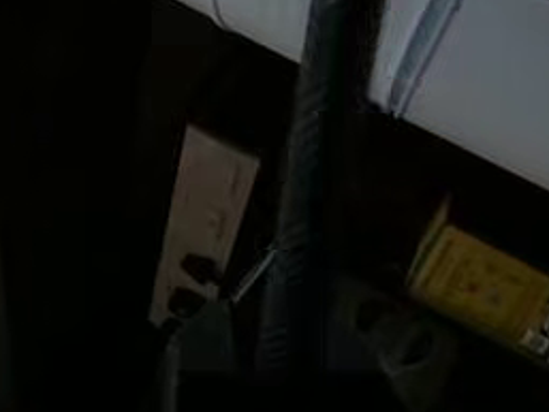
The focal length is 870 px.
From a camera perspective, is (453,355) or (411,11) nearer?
(411,11)

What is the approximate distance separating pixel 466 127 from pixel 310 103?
306 mm

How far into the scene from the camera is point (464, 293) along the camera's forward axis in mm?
674

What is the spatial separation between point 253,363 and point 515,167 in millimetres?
314

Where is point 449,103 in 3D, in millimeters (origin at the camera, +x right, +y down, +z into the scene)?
(70, -42, 365)

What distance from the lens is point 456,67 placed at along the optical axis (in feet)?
1.159

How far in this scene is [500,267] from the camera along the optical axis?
666mm

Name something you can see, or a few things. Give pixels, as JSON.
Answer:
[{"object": "black cable", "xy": [334, 24]}]

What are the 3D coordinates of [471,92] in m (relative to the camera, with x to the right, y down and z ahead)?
(0.077, -0.045, 0.358)

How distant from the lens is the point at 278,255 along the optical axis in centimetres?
8.4

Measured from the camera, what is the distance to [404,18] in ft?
1.147

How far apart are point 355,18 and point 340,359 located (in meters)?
0.033

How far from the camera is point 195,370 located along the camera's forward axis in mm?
84

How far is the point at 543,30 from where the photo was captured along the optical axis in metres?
0.336

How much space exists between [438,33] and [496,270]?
35.5 cm

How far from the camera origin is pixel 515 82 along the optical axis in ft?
1.143
